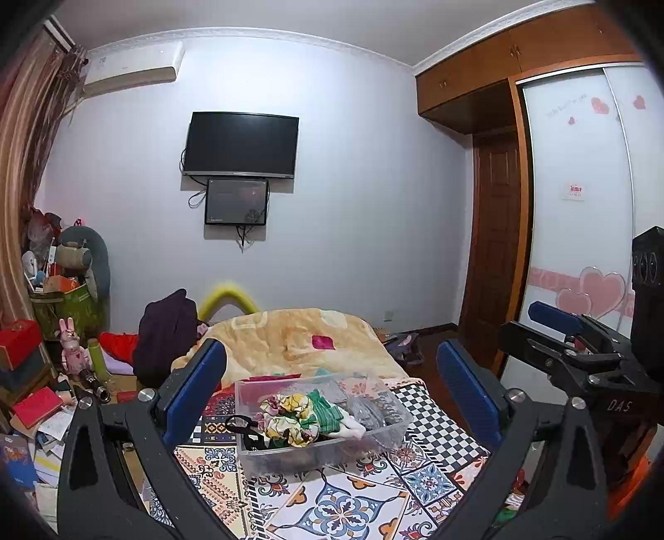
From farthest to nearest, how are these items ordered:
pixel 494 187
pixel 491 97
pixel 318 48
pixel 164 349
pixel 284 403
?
pixel 494 187 > pixel 318 48 > pixel 491 97 > pixel 164 349 > pixel 284 403

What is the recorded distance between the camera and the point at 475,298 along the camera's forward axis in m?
2.170

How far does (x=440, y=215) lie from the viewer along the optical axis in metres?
2.124

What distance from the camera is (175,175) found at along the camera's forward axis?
4.362 feet

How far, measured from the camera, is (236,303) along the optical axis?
1605 mm

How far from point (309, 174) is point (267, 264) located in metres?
0.674

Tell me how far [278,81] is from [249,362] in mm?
1768

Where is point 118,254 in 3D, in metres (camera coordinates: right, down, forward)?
(-1.425, -0.096, 1.252)

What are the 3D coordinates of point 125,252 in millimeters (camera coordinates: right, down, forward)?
(-1365, -106, 1275)

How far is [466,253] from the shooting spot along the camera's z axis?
227.9cm

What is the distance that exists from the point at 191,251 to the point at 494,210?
243.9 centimetres

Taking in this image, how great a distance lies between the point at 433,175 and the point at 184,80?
2.155 m

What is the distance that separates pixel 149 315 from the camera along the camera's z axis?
0.861 meters

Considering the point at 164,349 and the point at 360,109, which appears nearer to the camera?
the point at 164,349

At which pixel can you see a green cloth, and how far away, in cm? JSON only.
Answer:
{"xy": [326, 409], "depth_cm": 32.4}

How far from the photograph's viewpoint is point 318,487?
10.13 inches

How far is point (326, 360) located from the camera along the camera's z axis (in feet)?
2.576

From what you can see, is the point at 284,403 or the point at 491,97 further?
the point at 491,97

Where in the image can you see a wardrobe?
[581, 208]

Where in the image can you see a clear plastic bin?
(320, 451)

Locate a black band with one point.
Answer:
[245,428]

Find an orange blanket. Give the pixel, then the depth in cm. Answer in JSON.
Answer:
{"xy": [299, 337], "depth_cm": 91.9}

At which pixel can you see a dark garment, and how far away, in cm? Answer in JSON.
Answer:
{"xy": [166, 337], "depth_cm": 76.6}
